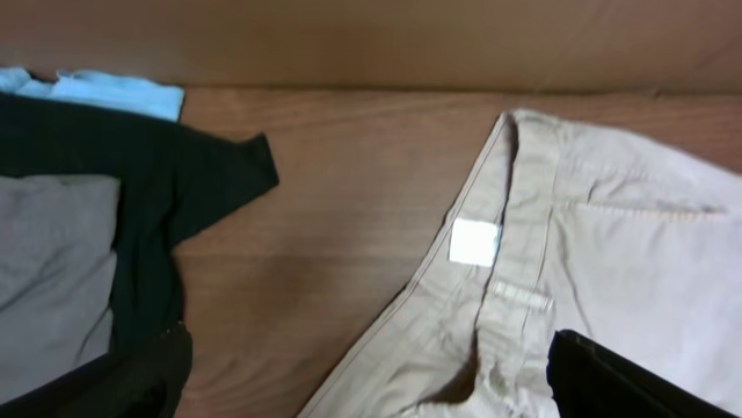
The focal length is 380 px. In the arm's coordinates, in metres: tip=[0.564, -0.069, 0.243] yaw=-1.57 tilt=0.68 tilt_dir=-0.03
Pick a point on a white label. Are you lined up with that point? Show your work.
White label: at (475, 233)
Going straight down, the gripper lands at: (362, 310)
Error right in the picture ≈ 0.104 m
Error up in the picture ≈ 0.070 m
Picture right, in the arm's axes = (cos(yaw), sin(yaw)) = (cos(-1.57), sin(-1.57)) = (0.001, -1.000)
Picture up, in the arm's axes = (-sin(yaw), cos(yaw)) = (1.000, 0.001)
Move = error right × picture right + error up × picture up = 0.104 × (0.001, -1.000) + 0.070 × (1.000, 0.001) = (0.070, -0.104) m
Goal = tip + move = (0.564, -0.069) + (0.070, -0.104) = (0.634, -0.173) m
Length of the move = √(0.070² + (-0.104)²) = 0.125 m
Lined up (within 0.02 m)? 0.125 ≥ 0.02, so no
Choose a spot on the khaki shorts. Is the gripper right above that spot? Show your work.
Khaki shorts: at (617, 268)
Going straight down, the gripper lands at: (362, 310)
Error right in the picture ≈ 0.235 m
Error up in the picture ≈ 0.039 m
Picture right, in the arm's axes = (cos(yaw), sin(yaw)) = (cos(-1.57), sin(-1.57)) = (0.001, -1.000)
Picture up, in the arm's axes = (-sin(yaw), cos(yaw)) = (1.000, 0.001)
Move = error right × picture right + error up × picture up = 0.235 × (0.001, -1.000) + 0.039 × (1.000, 0.001) = (0.039, -0.235) m
Goal = tip + move = (0.564, -0.069) + (0.039, -0.235) = (0.603, -0.304) m
Length of the move = √(0.039² + (-0.235)²) = 0.238 m
Lined up (within 0.02 m)? 0.238 ≥ 0.02, so no
